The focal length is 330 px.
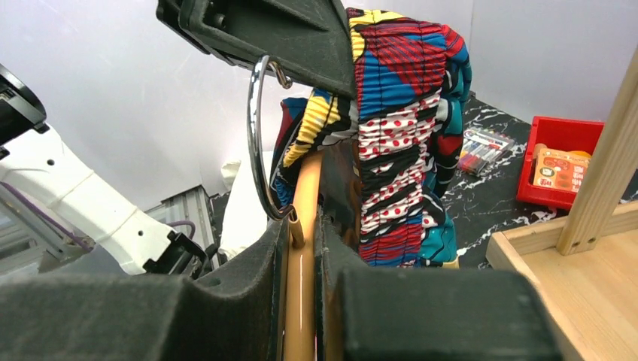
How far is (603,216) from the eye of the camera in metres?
0.413

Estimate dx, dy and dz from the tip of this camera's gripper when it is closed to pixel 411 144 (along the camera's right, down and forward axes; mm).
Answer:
(52, -37, 8)

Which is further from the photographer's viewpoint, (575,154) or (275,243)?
(575,154)

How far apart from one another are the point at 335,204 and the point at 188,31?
0.107 metres

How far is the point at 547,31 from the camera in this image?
62.7cm

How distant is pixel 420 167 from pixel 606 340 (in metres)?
0.392

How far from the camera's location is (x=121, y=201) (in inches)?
15.42

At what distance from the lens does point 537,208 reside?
0.536 metres

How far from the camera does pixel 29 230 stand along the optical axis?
615 mm

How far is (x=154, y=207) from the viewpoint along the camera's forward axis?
739 millimetres

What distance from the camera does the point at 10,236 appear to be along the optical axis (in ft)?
2.388

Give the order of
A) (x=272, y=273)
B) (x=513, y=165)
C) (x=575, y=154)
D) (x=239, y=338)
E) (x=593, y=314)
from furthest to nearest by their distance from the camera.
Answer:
1. (x=513, y=165)
2. (x=575, y=154)
3. (x=593, y=314)
4. (x=272, y=273)
5. (x=239, y=338)

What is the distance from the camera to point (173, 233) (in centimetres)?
42.3

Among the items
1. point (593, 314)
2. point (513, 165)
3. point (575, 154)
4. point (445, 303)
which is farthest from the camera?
point (513, 165)

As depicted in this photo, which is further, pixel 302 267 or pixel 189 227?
pixel 189 227

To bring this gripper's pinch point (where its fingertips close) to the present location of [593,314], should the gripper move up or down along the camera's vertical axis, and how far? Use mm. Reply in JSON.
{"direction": "down", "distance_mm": 142}

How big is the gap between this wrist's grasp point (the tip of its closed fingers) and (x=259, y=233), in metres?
0.432

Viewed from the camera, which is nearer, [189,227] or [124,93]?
[124,93]

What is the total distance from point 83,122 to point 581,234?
81.6 centimetres

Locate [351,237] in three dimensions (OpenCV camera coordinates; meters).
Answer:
(0.018, 0.029, 0.180)

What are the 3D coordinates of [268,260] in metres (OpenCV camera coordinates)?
(-0.014, 0.021, 0.089)

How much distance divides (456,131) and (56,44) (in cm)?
63.0

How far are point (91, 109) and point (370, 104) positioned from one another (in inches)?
24.62

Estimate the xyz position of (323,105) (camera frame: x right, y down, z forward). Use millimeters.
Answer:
(2, -35, 148)

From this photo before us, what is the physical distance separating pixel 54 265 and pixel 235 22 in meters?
0.765

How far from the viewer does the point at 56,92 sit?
21.54 inches

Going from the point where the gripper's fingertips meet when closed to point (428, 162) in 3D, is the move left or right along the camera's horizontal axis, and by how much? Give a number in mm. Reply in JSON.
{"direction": "right", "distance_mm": 66}
